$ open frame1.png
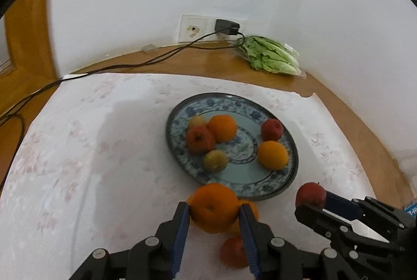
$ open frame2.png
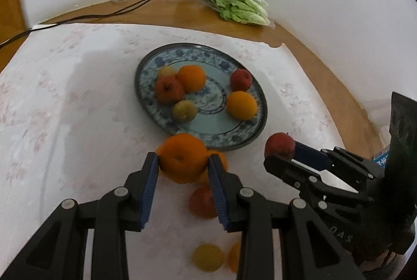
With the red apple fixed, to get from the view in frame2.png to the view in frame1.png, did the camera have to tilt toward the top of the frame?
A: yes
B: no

A

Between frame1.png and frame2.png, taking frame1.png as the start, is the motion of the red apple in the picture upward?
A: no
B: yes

B

